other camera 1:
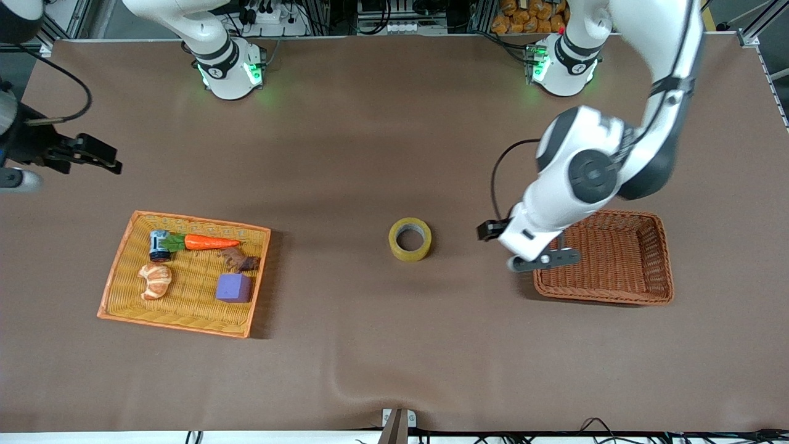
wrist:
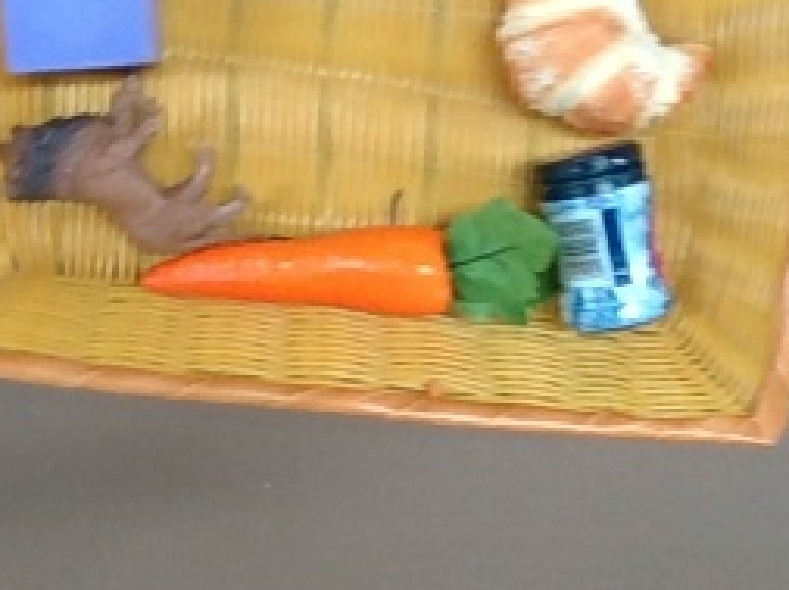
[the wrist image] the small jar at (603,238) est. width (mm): 41
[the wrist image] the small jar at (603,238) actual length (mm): 79
